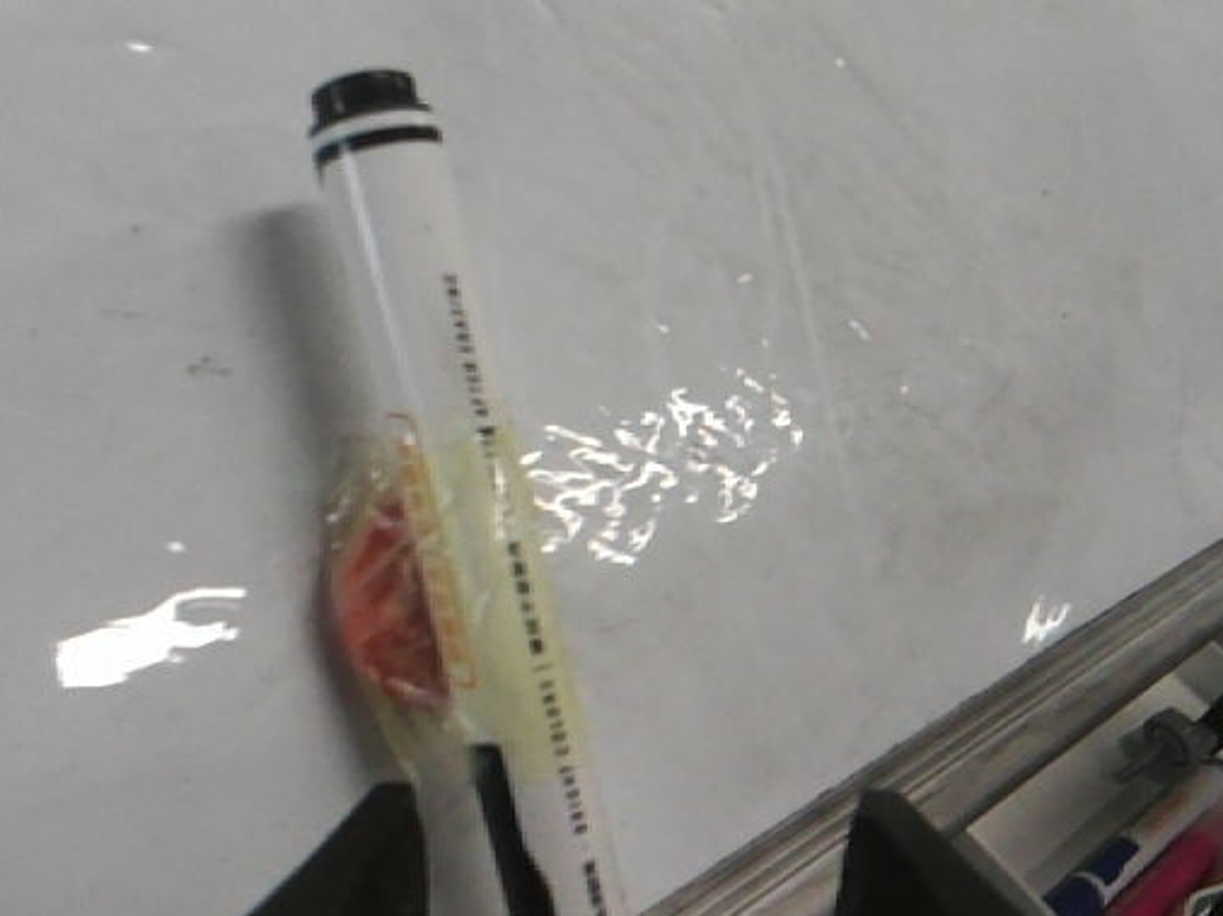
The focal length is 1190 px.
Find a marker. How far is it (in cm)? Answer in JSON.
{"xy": [380, 158], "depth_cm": 14.3}
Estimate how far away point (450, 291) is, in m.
0.147
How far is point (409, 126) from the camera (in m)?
0.145
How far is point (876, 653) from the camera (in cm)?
23.0
